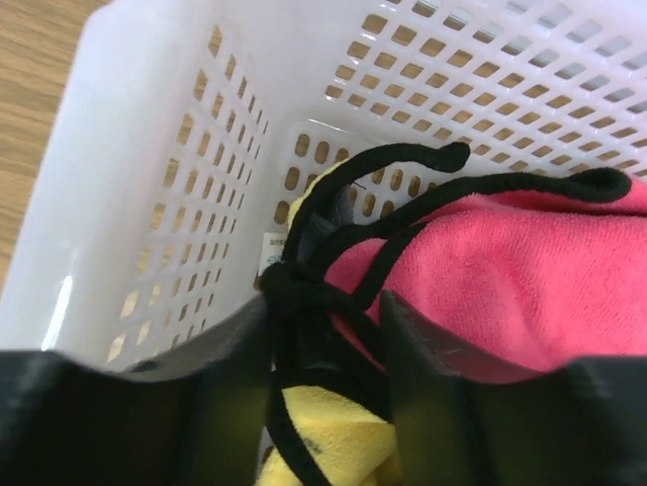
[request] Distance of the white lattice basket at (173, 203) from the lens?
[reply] around 3.7 inches
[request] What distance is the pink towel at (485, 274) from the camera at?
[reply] around 6.5 inches
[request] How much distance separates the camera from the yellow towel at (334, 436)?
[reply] around 5.9 inches
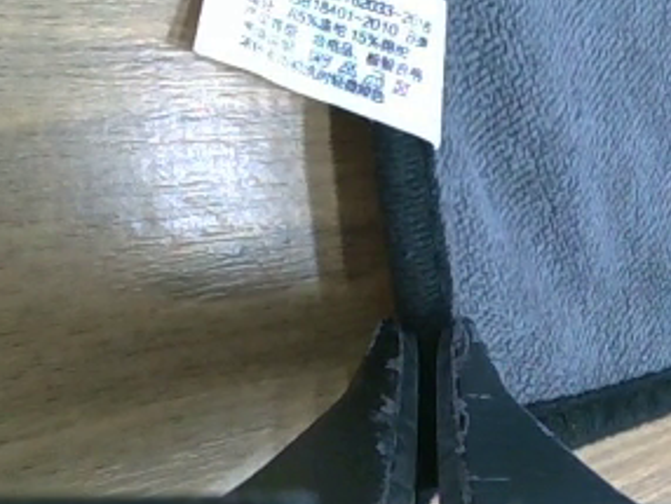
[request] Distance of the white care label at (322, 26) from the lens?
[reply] around 5.1 inches
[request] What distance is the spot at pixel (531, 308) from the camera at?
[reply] around 6.3 inches
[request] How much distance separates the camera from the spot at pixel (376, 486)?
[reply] around 3.2 inches
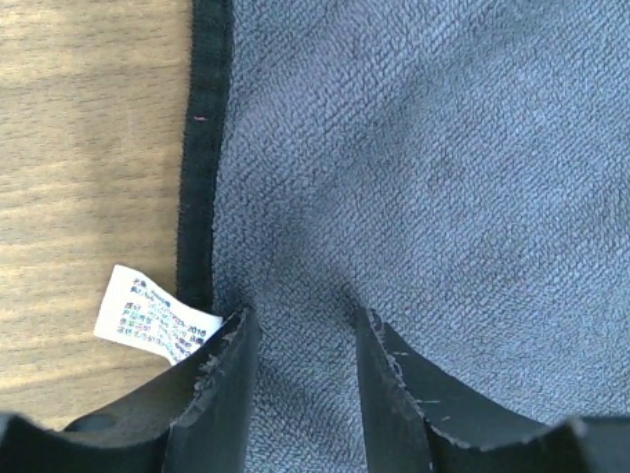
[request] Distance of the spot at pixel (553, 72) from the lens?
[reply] around 5.6 inches
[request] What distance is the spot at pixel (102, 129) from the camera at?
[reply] around 5.4 inches
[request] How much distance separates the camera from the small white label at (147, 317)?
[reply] around 5.7 inches
